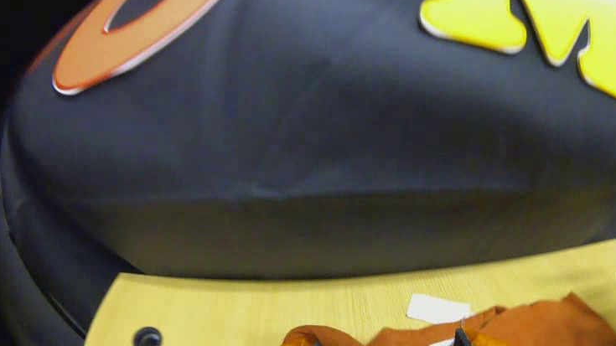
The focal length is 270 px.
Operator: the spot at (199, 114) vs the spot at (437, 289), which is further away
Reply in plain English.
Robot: Of the spot at (199, 114) and the spot at (437, 289), the more remote from the camera is the spot at (437, 289).
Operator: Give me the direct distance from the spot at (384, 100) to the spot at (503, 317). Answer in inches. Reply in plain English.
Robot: The vector from the spot at (384, 100) to the spot at (503, 317) has a length of 12.5 inches.
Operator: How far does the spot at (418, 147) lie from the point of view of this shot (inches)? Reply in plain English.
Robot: Relative to the camera, the spot at (418, 147) sits at a depth of 9.3 inches.
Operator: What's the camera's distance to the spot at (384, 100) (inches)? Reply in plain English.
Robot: In this image, the depth of the spot at (384, 100) is roughly 8.7 inches.
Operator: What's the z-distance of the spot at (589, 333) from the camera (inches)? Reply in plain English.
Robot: The spot at (589, 333) lies at roughly 5.4 inches from the camera.
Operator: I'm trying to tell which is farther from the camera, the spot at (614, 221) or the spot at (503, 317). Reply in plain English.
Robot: Comparing the spot at (503, 317) and the spot at (614, 221), the more distant object is the spot at (614, 221).
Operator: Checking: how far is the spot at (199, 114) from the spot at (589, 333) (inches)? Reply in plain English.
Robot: As the crow flies, the spot at (199, 114) to the spot at (589, 333) is 22.2 inches.
